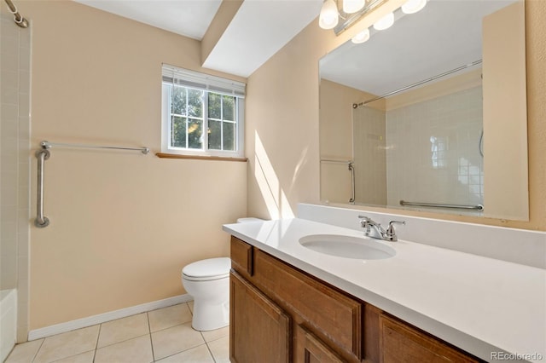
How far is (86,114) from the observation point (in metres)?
1.70

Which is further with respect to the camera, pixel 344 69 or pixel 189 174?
pixel 189 174

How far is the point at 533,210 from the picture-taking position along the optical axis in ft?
2.37

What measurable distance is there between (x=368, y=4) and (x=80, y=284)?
254 cm

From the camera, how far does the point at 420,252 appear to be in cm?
81

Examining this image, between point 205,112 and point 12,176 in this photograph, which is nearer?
point 12,176

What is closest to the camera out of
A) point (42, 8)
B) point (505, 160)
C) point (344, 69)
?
point (505, 160)

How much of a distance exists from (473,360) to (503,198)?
0.64 metres

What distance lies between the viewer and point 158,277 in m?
1.95

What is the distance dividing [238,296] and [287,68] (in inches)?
62.2

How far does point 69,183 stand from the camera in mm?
1650

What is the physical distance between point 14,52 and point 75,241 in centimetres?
131

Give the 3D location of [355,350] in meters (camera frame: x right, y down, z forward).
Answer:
(0.21, 0.43, 0.58)

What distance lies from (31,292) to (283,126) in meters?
2.08

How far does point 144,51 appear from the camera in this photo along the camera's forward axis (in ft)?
6.28

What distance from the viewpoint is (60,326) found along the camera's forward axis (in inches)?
63.7

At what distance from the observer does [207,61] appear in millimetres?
2064

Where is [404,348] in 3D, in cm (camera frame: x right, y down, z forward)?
(27, 35, 48)

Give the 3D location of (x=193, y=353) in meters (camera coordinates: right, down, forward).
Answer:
(-0.49, 1.06, 1.43)

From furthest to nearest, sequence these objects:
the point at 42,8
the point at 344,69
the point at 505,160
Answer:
the point at 42,8 > the point at 344,69 > the point at 505,160

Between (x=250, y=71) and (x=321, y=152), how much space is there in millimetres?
1277

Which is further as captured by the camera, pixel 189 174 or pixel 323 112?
pixel 189 174

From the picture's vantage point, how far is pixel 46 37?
5.23 feet
